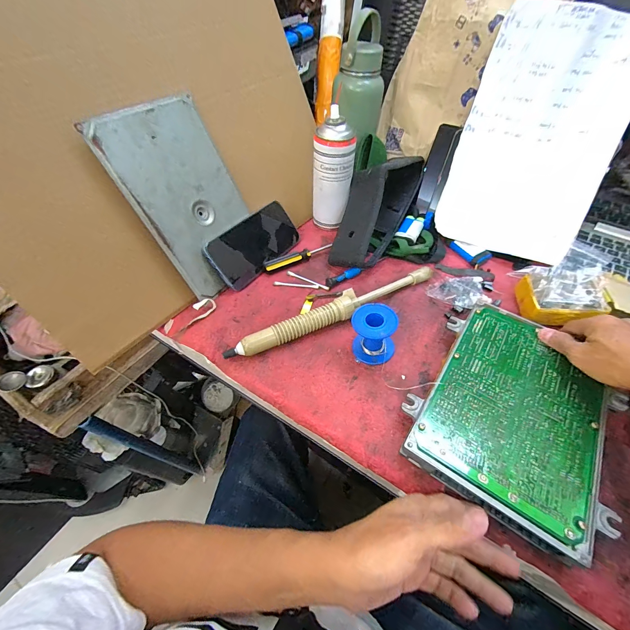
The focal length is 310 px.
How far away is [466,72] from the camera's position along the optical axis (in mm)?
482

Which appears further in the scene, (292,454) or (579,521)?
(292,454)

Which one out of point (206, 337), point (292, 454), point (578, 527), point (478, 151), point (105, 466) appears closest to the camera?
point (578, 527)

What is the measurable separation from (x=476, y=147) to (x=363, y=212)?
218 millimetres

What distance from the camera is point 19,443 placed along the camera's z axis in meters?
0.76

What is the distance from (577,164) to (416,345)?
0.38 m

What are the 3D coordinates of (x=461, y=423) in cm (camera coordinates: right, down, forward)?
(15.2, 11.3, 31.9)

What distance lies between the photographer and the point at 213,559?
10.62 inches

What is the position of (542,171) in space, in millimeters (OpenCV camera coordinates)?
(359, -226, 484)

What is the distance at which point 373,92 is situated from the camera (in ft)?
1.73

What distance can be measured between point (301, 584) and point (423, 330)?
0.31 meters

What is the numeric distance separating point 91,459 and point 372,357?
99.3cm

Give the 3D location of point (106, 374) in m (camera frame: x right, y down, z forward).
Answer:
(-0.353, 0.101, 0.519)

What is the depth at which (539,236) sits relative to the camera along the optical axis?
487mm

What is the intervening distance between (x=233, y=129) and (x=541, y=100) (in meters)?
0.46

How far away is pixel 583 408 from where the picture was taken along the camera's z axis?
1.083ft

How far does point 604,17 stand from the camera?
0.41 meters

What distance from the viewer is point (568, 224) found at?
471 millimetres

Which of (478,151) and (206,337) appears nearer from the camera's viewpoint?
(206,337)

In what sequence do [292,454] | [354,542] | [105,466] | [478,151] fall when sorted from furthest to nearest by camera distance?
[105,466] > [292,454] > [478,151] > [354,542]

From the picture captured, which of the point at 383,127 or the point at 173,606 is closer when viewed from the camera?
the point at 173,606

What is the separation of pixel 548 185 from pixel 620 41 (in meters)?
0.18

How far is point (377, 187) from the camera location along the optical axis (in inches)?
18.91
